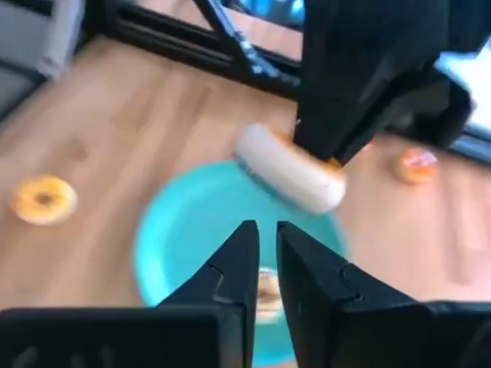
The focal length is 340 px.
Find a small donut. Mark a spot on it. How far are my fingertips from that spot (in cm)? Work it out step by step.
Where the fingertips would meet: pixel (274, 240), depth ≈ 10.9 cm
Small donut: pixel (44, 200), depth ≈ 30.4 cm
Forward = object depth - fingertip depth = 30.4 - 10.9 = 19.5 cm
Right of the fingertips ≈ -19.1 cm
Down from the fingertips ≈ -0.3 cm
Straight-line distance = √(forward² + right² + down²) = √(19.5² + (-19.1)² + (-0.3)²) = 27.3 cm
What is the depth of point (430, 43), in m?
0.12
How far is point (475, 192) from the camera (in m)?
0.44
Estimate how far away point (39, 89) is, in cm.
39.9
